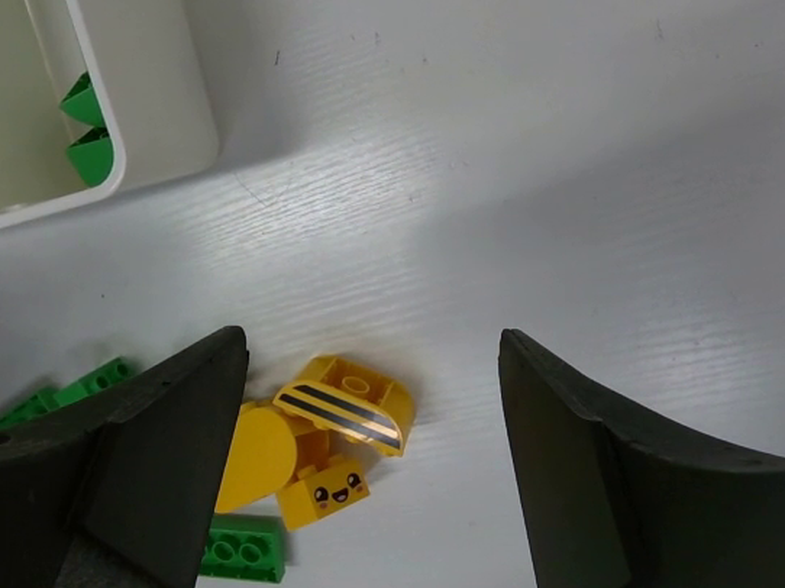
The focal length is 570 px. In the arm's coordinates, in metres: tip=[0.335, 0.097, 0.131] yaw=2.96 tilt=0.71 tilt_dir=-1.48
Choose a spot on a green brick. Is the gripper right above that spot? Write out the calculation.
Green brick: pixel (245, 551)
Going straight down, the gripper lands at: (439, 261)
Gap right in the picture ~ -0.103 m
Gap up in the picture ~ -0.163 m
Picture right, in the arm's axes = (cos(yaw), sin(yaw)) = (cos(2.96), sin(2.96)) = (-0.984, 0.181)
Picture up, in the arm's axes = (-sin(yaw), cos(yaw)) = (-0.181, -0.984)
Move = gap right * picture right + gap up * picture up = -0.103 * (-0.984, 0.181) + (-0.163) * (-0.181, -0.984) = (0.131, 0.142) m
New position = tip + move = (0.335, 0.097) + (0.131, 0.142) = (0.466, 0.239) m
Length of the move = sqrt(0.131**2 + 0.142**2) = 0.193 m
Lined up (within 0.02 m)? 0.193 >= 0.02, so no
